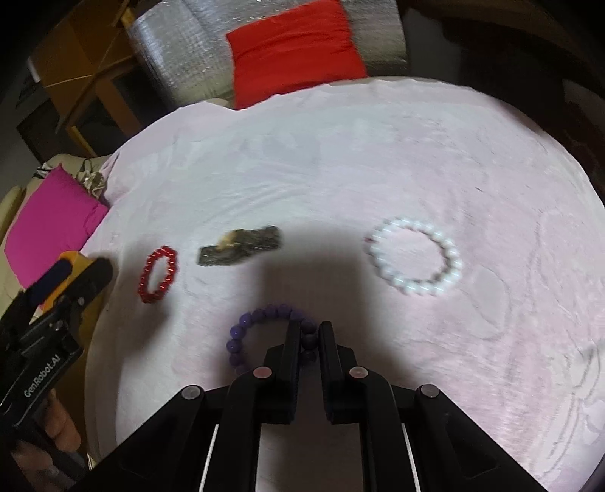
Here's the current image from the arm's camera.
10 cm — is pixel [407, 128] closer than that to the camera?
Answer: No
